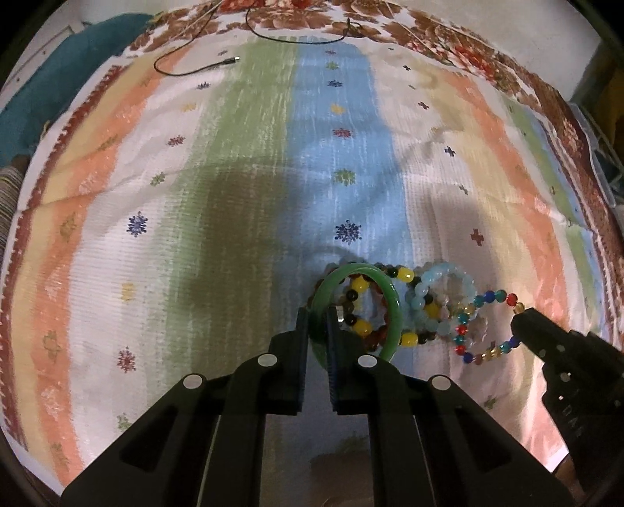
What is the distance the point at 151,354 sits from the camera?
0.467ft

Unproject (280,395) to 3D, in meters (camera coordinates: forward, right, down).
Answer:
(0.066, -0.011, 0.044)

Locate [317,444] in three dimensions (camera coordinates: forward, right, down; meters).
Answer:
(0.141, 0.001, 0.141)

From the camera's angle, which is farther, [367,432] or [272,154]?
[272,154]

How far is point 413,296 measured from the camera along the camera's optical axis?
0.607 feet

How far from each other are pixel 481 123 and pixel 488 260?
0.919 feet

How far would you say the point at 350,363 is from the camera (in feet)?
0.266

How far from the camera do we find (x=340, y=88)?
0.884 feet

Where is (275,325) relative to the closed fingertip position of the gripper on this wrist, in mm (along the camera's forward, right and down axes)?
(37, -29, 14)

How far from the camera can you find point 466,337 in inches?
6.92

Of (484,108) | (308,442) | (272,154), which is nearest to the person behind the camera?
(308,442)

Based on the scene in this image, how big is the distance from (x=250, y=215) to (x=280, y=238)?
33 mm

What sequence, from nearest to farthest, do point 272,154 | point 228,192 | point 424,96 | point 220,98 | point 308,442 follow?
1. point 308,442
2. point 228,192
3. point 272,154
4. point 220,98
5. point 424,96

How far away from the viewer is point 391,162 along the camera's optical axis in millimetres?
229

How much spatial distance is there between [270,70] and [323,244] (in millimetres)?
288

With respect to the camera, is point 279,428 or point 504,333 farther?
point 504,333

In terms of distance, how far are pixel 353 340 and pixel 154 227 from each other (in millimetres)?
185

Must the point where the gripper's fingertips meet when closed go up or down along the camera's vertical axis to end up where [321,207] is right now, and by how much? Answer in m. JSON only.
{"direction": "up", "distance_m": 0.078}

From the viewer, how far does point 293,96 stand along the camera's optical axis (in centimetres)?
25.3

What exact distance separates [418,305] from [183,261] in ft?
0.626

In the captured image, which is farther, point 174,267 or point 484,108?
point 484,108

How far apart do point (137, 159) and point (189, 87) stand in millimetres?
142

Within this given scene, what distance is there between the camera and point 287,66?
0.279m

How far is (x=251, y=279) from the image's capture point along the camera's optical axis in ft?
0.577

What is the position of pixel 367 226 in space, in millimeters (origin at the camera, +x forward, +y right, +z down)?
(202, 45, -27)

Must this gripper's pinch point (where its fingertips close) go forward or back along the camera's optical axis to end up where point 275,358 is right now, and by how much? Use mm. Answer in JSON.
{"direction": "back", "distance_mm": 52}

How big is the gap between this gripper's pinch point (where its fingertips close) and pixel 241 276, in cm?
7.5
